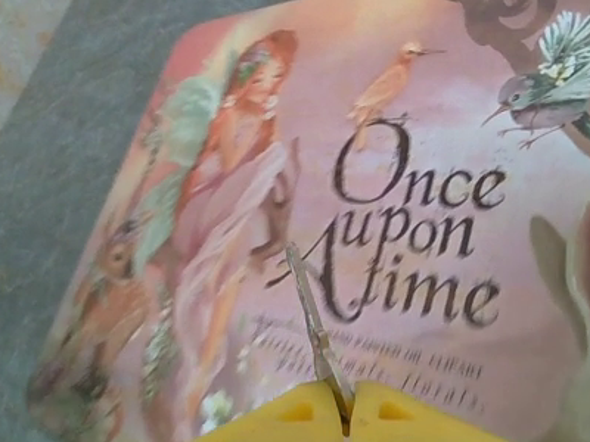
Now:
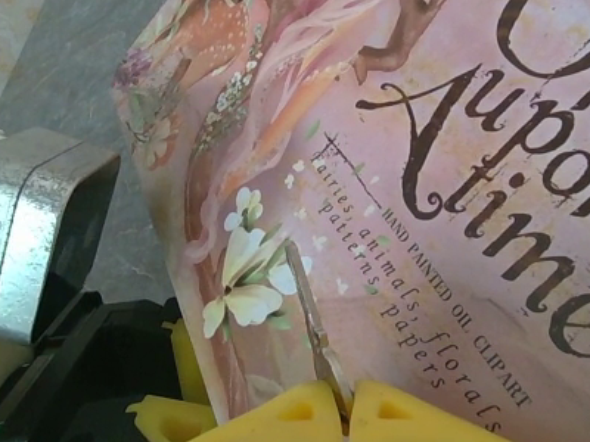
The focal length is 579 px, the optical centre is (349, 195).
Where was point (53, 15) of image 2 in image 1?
[65, 43]
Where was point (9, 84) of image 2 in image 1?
[18, 105]
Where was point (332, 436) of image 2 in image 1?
on the gripper
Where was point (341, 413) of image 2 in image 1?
on the gripper
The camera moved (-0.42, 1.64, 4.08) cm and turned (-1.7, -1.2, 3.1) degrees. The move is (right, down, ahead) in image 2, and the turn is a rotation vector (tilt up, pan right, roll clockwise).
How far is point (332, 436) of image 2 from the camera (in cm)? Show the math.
Same point in image 1: it moves with the camera, so can't triangulate
Depth ≈ 7.3 cm
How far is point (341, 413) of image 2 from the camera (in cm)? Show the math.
Same point in image 1: it moves with the camera, so can't triangulate
Depth ≈ 8.2 cm
